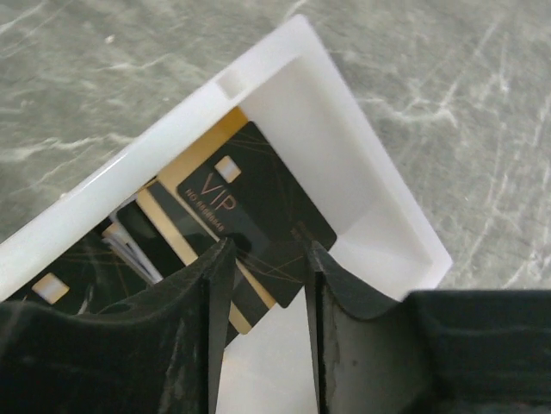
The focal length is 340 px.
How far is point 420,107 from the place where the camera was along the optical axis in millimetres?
235

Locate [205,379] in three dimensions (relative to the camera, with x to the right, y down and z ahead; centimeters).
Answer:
(-2.3, 5.1, 9.9)

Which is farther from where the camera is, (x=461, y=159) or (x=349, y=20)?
(x=461, y=159)

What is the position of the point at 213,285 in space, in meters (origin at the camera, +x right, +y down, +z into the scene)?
(-0.022, 0.026, 0.111)

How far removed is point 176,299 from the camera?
0.268 ft

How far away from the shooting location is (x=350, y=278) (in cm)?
9.6

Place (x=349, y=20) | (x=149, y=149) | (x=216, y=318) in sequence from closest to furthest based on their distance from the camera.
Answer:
(x=149, y=149) → (x=216, y=318) → (x=349, y=20)

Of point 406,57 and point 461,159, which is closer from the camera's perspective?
point 406,57

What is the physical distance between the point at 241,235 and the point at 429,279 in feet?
0.286

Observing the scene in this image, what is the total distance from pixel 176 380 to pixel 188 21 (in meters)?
0.161

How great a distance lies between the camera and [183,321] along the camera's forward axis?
79 mm

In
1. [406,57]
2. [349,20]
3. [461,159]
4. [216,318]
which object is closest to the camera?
[216,318]

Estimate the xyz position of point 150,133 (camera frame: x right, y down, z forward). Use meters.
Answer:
(-0.036, -0.019, 0.092)

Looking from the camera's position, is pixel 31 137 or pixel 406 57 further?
pixel 406 57

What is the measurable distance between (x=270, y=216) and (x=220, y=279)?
2.16 inches

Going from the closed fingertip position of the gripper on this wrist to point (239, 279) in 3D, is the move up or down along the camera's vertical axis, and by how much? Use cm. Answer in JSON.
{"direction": "down", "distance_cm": 2.0}

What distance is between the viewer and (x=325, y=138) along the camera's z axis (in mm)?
139

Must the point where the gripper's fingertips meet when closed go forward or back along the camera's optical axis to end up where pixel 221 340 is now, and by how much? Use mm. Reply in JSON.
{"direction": "back", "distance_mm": 25}

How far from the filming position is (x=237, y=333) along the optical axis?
0.169m

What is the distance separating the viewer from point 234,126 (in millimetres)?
155

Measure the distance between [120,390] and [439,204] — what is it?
246mm

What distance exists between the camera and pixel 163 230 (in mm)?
153

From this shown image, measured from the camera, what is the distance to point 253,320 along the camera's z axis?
0.560ft

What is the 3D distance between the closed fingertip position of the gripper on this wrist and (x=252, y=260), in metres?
0.025

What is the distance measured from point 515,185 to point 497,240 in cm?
5.0

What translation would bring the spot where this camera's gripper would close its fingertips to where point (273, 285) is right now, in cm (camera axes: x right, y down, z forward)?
(-0.1, 2.5, 2.4)
